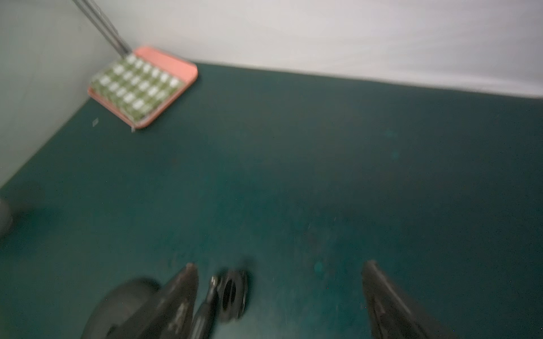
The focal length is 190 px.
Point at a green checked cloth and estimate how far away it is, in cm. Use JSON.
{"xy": [133, 84], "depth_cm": 54.8}
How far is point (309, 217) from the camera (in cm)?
31.7
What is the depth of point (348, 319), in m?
0.247
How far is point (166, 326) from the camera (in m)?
0.079
